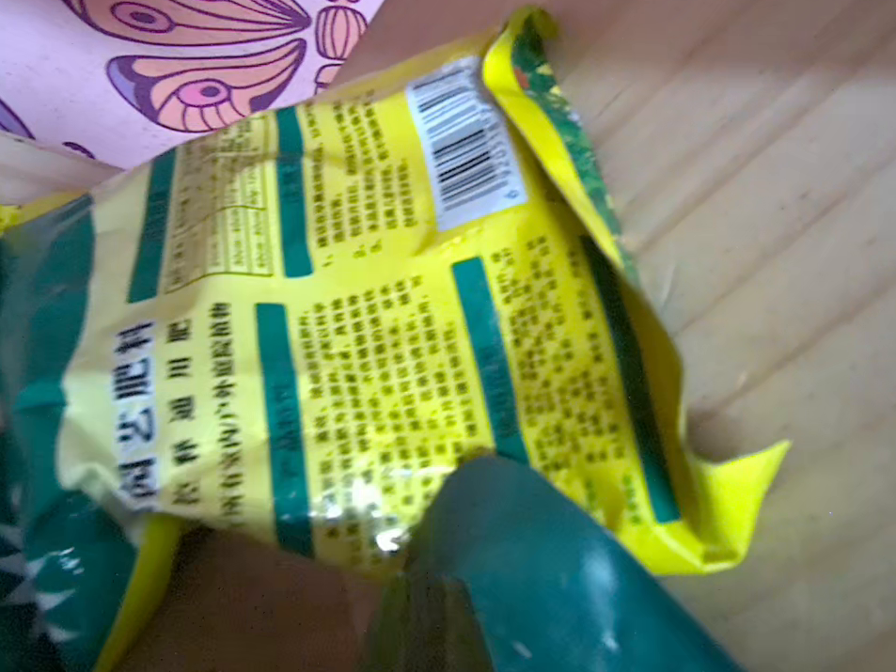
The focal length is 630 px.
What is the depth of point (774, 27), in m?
0.103
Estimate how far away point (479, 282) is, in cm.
11.2
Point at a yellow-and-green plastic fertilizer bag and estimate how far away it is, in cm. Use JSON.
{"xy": [335, 304], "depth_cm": 11.6}
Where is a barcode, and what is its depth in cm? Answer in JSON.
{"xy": [466, 140], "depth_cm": 12.4}
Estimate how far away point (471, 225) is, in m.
0.116
